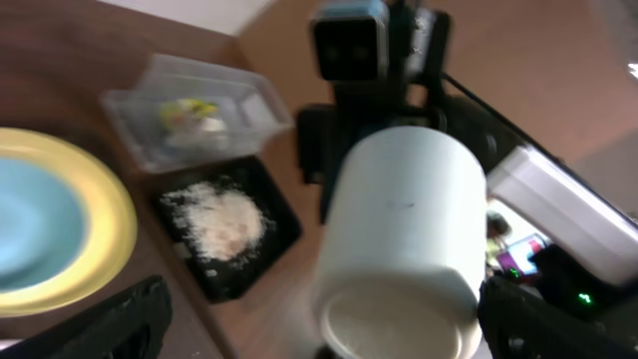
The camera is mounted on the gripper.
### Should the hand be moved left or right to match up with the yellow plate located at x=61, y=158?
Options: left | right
left

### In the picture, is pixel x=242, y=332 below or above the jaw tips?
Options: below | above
below

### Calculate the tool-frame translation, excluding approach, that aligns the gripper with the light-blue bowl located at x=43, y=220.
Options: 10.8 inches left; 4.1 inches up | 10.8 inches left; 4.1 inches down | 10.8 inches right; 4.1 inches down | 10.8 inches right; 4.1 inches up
10.8 inches left; 4.1 inches down

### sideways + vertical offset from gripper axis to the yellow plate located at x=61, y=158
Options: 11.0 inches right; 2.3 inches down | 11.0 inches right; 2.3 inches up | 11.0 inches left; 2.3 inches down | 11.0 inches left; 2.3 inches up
11.0 inches left; 2.3 inches down

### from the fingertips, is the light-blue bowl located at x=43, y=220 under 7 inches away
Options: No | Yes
No

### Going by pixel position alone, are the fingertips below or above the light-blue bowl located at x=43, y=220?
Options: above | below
below

